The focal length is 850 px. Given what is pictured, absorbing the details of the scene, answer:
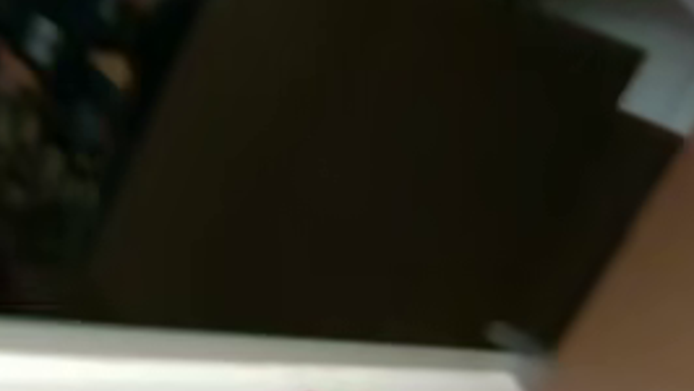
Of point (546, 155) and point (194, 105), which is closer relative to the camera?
point (194, 105)

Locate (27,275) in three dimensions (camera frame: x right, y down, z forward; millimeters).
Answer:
(-209, 52, 531)

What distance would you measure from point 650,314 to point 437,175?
1.131 feet

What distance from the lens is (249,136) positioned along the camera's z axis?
60.7 cm

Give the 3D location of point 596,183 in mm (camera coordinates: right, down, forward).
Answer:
(264, -12, 958)

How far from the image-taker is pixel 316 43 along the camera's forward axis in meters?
0.611

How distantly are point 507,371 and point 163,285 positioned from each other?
0.524 m

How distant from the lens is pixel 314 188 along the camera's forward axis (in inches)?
26.70

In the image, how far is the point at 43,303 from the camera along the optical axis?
548mm

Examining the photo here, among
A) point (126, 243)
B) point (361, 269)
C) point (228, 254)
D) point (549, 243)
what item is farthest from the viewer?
point (549, 243)

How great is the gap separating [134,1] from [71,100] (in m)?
0.071

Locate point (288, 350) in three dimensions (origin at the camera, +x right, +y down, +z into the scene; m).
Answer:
(-0.052, 0.133, 0.724)

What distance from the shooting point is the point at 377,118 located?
2.257 ft

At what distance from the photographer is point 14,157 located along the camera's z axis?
19.27 inches

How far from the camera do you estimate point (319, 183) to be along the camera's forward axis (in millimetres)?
679

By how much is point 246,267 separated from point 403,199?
0.164 m

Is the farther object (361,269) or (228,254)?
(361,269)

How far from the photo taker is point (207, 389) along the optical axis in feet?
2.088

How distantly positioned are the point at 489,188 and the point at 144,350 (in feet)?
1.263

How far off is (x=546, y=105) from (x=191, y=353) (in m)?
0.416

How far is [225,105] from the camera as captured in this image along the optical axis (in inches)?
22.90

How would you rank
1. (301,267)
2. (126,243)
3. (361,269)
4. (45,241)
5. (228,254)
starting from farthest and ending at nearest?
(361,269) → (301,267) → (228,254) → (126,243) → (45,241)

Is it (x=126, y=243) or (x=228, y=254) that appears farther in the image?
(x=228, y=254)
